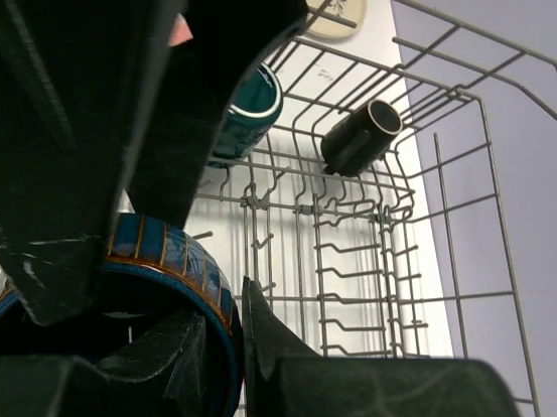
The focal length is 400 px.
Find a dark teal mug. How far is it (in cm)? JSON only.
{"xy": [249, 101], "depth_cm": 36.5}
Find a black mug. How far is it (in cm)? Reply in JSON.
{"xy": [361, 135], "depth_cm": 44.6}
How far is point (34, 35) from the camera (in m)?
0.07
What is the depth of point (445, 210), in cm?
51.0
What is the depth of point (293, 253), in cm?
48.0
